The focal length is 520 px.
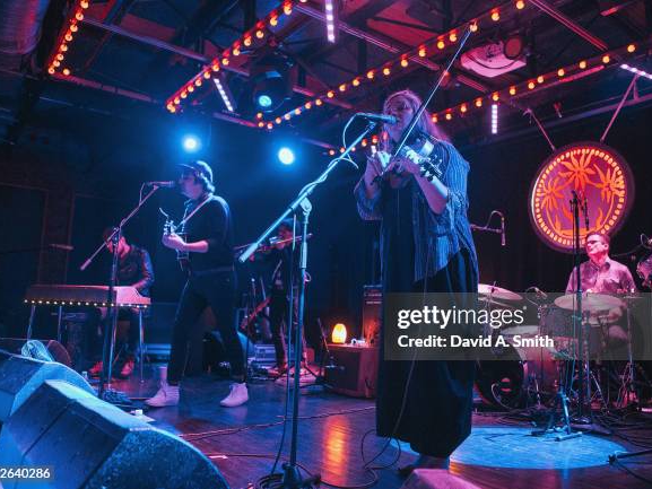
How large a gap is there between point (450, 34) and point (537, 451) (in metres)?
4.08

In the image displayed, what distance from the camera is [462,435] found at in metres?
2.23

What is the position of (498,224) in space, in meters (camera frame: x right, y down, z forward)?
(2.66, -0.31, 8.07)

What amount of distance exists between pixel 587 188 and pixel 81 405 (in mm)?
7043

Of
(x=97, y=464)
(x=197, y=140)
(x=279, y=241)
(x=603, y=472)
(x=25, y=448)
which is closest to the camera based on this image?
(x=97, y=464)

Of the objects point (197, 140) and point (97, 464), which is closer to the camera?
point (97, 464)

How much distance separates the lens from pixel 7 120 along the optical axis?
7917mm

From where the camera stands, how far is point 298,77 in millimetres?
8224

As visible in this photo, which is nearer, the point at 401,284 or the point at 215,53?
the point at 401,284

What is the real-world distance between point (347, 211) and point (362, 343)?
5090mm

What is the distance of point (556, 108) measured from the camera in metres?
7.24

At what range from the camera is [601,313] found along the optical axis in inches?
197

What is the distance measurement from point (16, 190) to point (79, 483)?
33.3 feet

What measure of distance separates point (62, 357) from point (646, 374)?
6.30 m

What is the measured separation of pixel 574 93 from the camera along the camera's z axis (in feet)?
23.1

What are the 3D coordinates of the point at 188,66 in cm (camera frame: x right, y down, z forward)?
(-214, -277, 810)

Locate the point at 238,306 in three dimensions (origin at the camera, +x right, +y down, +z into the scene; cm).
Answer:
(-152, 109, 914)

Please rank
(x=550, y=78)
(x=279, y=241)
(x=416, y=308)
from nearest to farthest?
(x=416, y=308), (x=550, y=78), (x=279, y=241)

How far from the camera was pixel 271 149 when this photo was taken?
30.9 ft

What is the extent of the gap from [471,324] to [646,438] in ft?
9.34

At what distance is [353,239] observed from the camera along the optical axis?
35.1 feet

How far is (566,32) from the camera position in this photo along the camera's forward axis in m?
6.61
